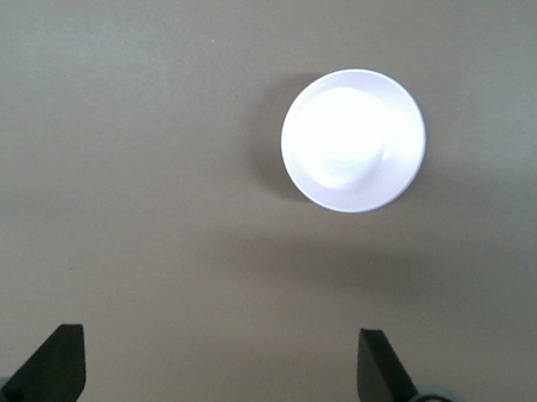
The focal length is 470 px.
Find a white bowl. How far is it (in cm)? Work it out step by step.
Pixel: (352, 129)
Edges: (281, 141), (424, 141)
Size in pixels = 424 - 281 = 143 px
Physical size ~ 12.1 cm
Depth = focal length * physical size / size in pixels = 470 * 12.1 / 143 = 39.8 cm
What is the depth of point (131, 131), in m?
0.44
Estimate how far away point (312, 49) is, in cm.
42.5
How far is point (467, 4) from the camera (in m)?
0.42
